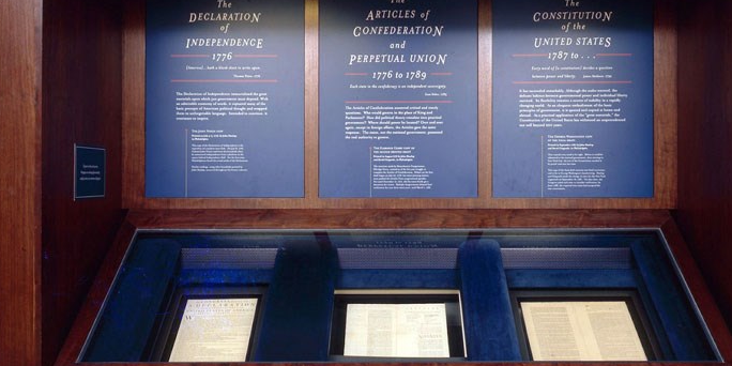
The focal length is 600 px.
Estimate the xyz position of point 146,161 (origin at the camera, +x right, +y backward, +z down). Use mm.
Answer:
(-746, -2079, -74)

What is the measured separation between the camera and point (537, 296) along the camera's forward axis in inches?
72.4

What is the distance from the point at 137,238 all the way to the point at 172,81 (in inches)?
21.2

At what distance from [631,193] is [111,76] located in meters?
1.76

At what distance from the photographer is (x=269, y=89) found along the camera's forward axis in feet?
6.73

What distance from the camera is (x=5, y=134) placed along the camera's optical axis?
1.62 metres

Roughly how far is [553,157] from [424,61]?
1.80 ft

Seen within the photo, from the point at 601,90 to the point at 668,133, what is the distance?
0.27 metres

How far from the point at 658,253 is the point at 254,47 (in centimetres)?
149

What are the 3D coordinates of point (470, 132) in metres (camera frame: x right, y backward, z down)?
(0.36, -2.02, -0.17)

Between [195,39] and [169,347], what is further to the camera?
[195,39]

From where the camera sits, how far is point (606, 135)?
6.54ft

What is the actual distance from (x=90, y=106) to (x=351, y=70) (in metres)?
0.82

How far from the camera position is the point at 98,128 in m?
1.92

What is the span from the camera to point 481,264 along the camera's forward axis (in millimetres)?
1857

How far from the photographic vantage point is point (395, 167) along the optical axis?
2031 mm

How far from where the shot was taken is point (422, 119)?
203 centimetres

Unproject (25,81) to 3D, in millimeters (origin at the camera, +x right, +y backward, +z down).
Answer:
(-890, -1617, -264)

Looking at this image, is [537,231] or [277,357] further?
[537,231]

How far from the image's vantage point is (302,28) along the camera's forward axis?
2.05 meters
